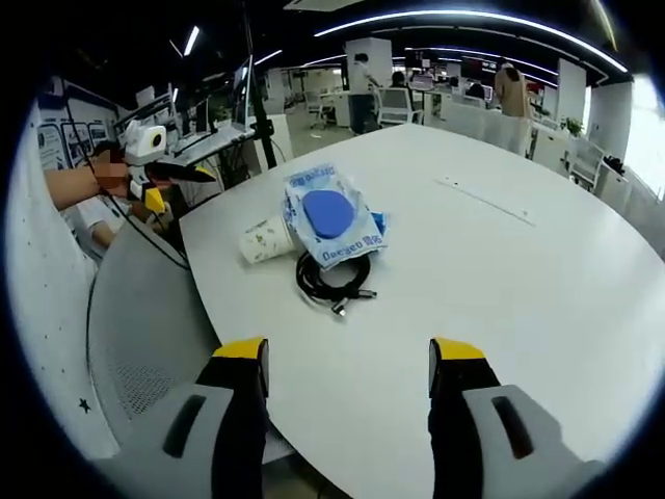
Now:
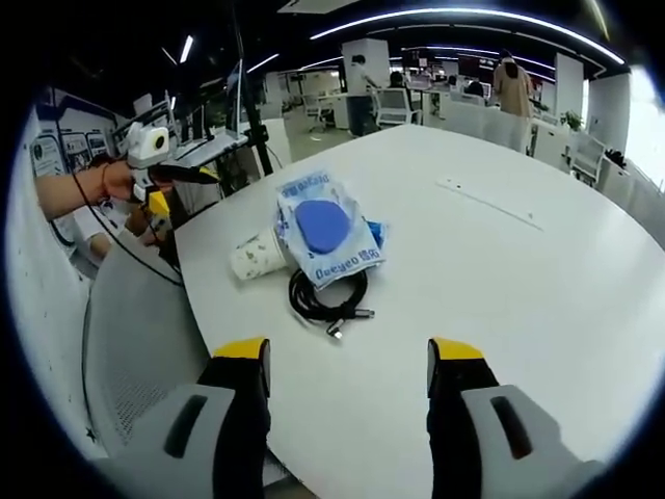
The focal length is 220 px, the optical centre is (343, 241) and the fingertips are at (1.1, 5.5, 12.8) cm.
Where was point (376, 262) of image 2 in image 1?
[379, 247]
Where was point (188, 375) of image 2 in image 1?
[194, 356]
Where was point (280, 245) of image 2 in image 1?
[288, 230]
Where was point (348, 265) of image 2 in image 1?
[353, 249]
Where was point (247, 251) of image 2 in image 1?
[257, 234]
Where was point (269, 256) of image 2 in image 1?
[278, 240]
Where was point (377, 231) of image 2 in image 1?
[380, 220]
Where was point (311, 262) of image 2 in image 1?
[318, 246]
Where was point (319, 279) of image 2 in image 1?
[326, 260]
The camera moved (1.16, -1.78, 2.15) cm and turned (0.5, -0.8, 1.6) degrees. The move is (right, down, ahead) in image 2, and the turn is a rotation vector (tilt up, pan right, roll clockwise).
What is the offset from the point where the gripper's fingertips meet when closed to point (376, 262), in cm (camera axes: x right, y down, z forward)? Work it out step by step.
Match in image 1: (379, 247)
Lens distortion: small
Without the rotation = (379, 247) rotated by (-0.5, 0.8, -1.6) degrees = (382, 248)
Parallax in y = 248 - 262 = -14 px
Pixels from centre = 248 - 241 = 7 px
Depth = (focal length × move down - pixels from centre × move ahead) / parallax = (220 × (-1.78) - 7 × 2.15) / (-14) = (-391.6 - 15.05) / (-14) = -406.65 / (-14) = 29.0 cm
Right of the camera = (x - centre x) × depth / focal length = (376 - 343) × 29.0 / 220 = 4.3 cm
Down from the camera = (y - centre y) × depth / focal length = (262 - 241) × 29.0 / 220 = 2.8 cm
From the fingertips = (right, down, depth) - fingertips = (4.3, 2.8, 29.0) - (1.1, 5.5, 12.8) = (3.2, -2.7, 16.2) cm
Between the fingers? no
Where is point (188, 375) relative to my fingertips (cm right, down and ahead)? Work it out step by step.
Match in image 1: (194, 356)
Lens distortion: too large to triangulate
Depth ≈ 19.6 cm
Right of the camera ≈ -20.8 cm
Down from the camera ≈ 18.0 cm
From the fingertips = (right, down, depth) - fingertips = (-20.8, 18.0, 19.6) - (1.1, 5.5, 12.8) = (-21.9, 12.5, 6.8) cm
Between the fingers? no
